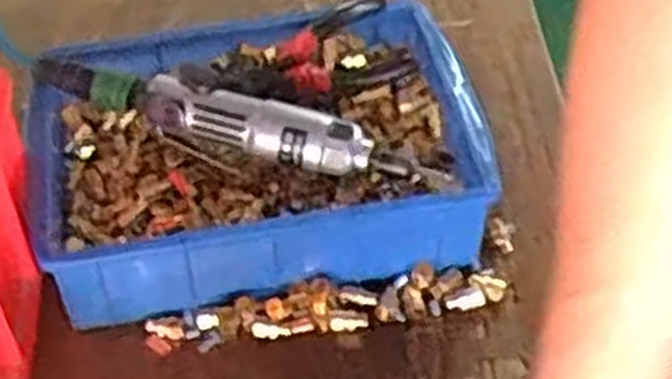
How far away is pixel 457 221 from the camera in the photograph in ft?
2.14

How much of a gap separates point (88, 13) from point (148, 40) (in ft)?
0.59

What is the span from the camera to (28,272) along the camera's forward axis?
685 mm

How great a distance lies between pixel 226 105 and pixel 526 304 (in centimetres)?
23.4

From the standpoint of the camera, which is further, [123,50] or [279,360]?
[123,50]

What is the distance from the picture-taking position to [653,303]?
39.6 cm

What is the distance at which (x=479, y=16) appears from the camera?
0.89 meters

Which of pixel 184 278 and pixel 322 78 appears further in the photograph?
pixel 322 78

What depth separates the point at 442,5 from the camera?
894 mm

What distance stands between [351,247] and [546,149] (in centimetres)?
19.5

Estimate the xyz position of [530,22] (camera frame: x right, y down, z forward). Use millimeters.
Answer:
(161, -138, 873)

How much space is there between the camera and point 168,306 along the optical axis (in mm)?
665

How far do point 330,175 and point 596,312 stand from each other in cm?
29.3

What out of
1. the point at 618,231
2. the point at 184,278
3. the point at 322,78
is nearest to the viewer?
the point at 618,231

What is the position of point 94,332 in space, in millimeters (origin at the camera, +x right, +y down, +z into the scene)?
(-157, 93, 667)

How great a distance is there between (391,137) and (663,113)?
339 millimetres

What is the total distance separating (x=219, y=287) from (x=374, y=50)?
0.717 ft

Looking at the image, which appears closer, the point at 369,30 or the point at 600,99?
the point at 600,99

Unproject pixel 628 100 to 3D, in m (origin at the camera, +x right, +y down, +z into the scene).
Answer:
(0.109, -0.033, 0.397)

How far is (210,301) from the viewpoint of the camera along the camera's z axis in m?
0.67

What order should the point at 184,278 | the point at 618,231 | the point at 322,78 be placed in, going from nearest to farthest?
the point at 618,231
the point at 184,278
the point at 322,78

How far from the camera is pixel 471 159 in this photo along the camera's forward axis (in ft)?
2.19

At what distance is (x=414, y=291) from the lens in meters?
0.68
